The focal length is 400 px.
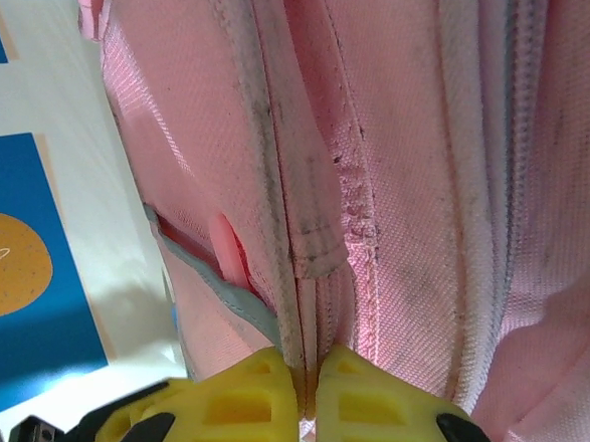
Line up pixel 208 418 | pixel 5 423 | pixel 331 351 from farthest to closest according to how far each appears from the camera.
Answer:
pixel 5 423
pixel 331 351
pixel 208 418

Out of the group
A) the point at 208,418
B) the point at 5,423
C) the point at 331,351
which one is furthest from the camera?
the point at 5,423

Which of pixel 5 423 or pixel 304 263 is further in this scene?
pixel 5 423

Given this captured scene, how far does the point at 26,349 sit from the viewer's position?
631 mm

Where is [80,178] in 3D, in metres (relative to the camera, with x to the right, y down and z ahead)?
(-0.367, -0.073, 0.679)

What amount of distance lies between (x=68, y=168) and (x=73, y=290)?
0.683 feet

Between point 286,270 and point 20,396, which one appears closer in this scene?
point 286,270

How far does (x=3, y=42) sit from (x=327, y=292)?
2.510ft

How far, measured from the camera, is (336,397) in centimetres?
6.9

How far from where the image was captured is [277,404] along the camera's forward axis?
67 mm

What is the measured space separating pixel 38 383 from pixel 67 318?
0.354ft

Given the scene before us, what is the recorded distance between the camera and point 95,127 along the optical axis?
69.2 centimetres

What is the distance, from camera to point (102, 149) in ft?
2.288

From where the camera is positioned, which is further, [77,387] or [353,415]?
[77,387]

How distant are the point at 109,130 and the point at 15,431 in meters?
0.612

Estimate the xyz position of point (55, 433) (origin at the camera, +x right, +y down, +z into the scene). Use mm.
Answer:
(-118, 105, 193)

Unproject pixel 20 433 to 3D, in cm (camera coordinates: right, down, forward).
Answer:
(-13.0, 10.1, 18.6)

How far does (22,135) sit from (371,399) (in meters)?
0.740

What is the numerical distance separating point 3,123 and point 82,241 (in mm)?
217

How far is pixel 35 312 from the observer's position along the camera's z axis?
0.639 meters

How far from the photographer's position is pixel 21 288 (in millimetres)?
629

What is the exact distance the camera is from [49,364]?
0.648 m

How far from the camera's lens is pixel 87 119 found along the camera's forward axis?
2.249 ft
